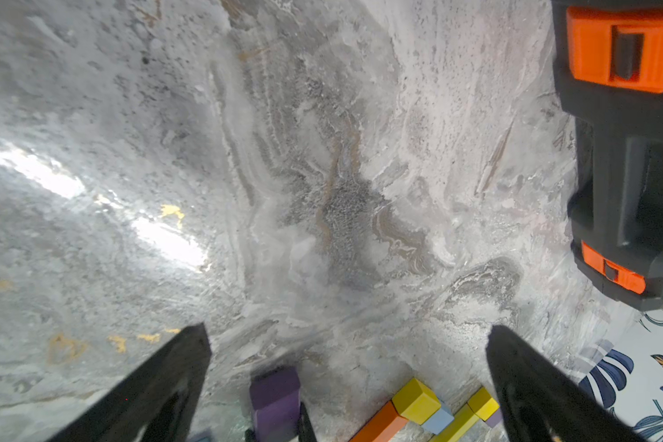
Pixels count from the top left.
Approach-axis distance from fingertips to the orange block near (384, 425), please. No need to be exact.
9 centimetres
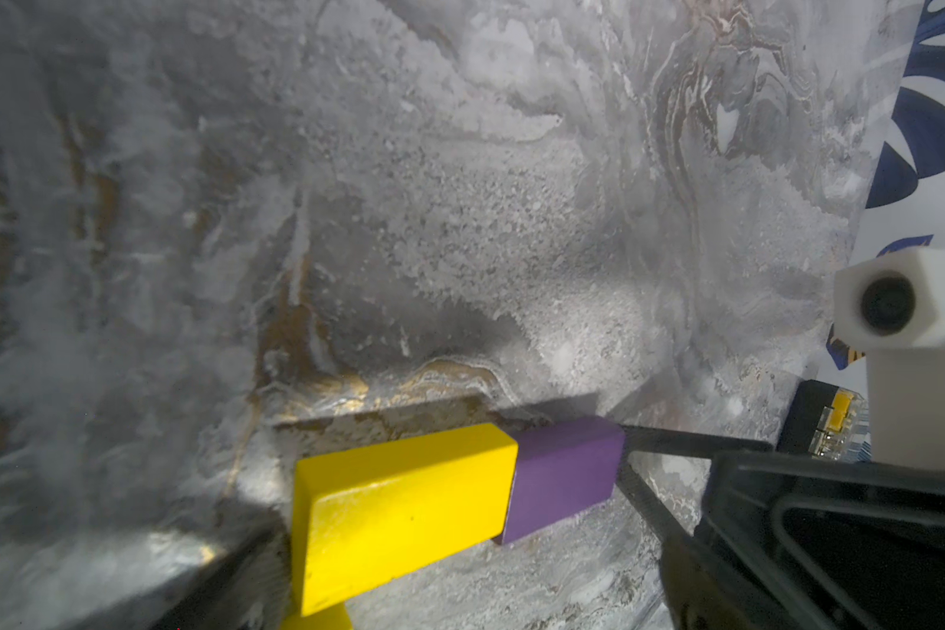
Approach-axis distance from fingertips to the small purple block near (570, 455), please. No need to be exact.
4 centimetres
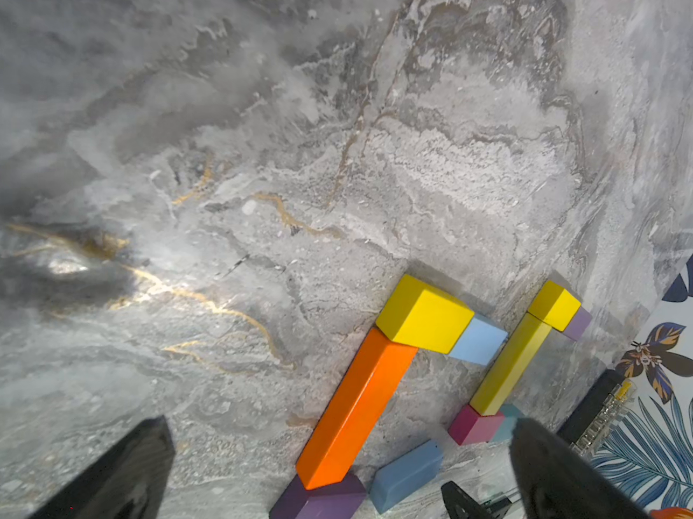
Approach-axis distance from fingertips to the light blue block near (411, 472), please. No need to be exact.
11 centimetres
